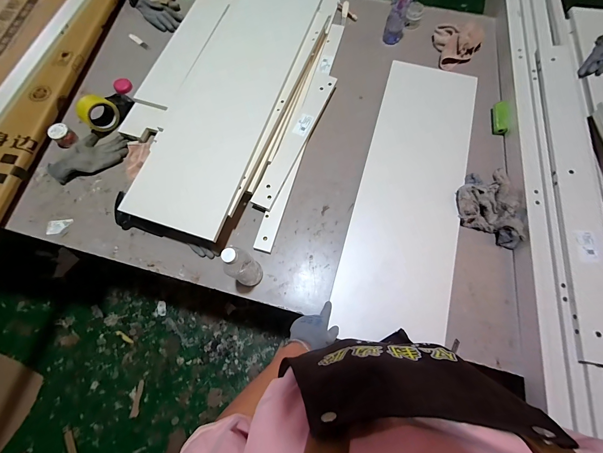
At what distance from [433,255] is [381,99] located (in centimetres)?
53.2

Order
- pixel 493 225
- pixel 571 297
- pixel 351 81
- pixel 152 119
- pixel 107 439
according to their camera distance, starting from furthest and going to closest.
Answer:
pixel 107 439 > pixel 351 81 > pixel 152 119 > pixel 493 225 > pixel 571 297

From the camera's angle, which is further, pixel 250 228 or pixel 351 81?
pixel 351 81

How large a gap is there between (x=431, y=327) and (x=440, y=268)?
153 millimetres

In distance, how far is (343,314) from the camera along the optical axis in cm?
66.1

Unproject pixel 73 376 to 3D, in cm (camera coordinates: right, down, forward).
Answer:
(-114.0, 74.6, 132.0)

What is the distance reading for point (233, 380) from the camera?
1300mm

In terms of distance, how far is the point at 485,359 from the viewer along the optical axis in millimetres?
613

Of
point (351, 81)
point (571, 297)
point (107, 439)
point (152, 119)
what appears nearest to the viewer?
point (571, 297)

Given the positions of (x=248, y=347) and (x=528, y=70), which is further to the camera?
(x=248, y=347)

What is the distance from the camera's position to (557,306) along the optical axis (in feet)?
1.951

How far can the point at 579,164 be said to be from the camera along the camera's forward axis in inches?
27.70

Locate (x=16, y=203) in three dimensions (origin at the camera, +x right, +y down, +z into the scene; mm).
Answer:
(-811, -66, 753)

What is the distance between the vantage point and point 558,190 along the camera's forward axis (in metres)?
0.673

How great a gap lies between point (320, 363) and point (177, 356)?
1.283m

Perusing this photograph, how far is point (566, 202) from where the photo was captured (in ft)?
2.161

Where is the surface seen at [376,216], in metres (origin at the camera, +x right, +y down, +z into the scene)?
(0.214, -0.029, 0.755)

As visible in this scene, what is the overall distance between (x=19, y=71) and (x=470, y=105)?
1.437 metres

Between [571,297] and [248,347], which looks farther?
[248,347]

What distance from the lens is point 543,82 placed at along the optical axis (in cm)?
79.8

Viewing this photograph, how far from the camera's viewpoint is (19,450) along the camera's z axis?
1.239 meters

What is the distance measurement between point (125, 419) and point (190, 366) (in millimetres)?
363

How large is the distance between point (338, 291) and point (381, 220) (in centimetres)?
23.7
